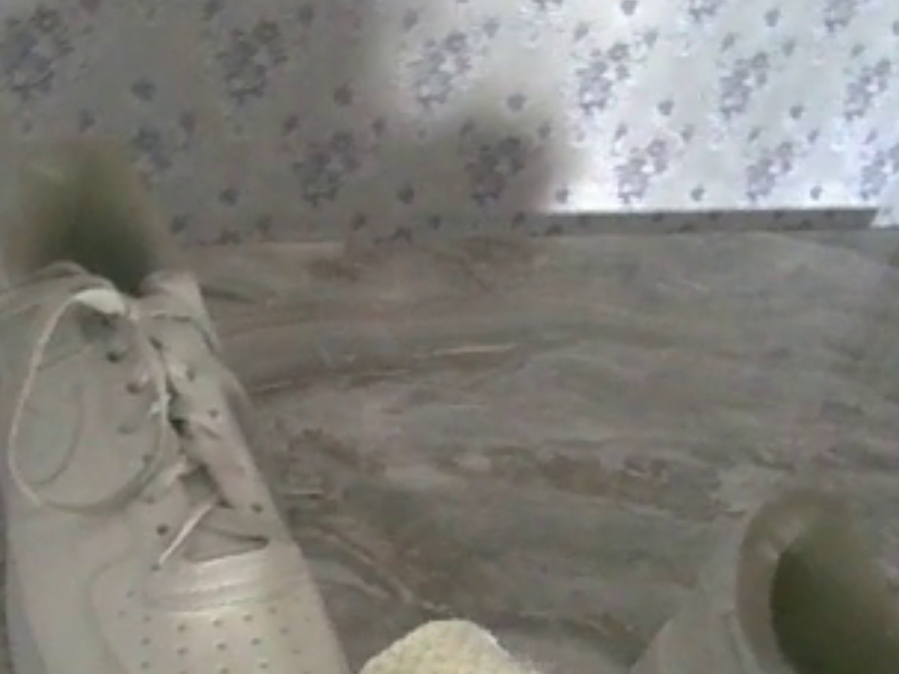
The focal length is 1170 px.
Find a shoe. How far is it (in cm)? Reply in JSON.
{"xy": [170, 625], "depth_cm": 35.5}
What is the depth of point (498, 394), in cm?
59.4
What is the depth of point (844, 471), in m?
0.60
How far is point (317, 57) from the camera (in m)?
0.64
